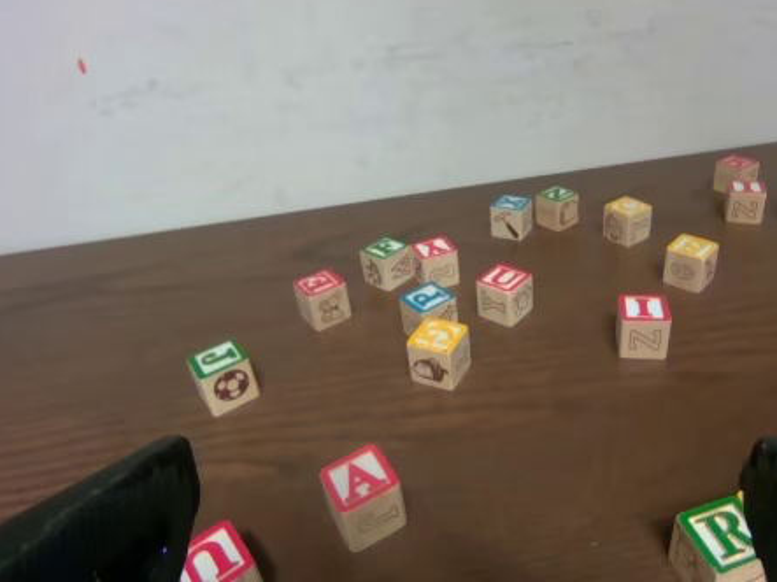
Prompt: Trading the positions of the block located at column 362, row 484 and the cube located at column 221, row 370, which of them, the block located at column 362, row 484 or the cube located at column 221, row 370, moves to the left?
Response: the block

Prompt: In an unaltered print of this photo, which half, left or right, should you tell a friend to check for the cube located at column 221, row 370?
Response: left

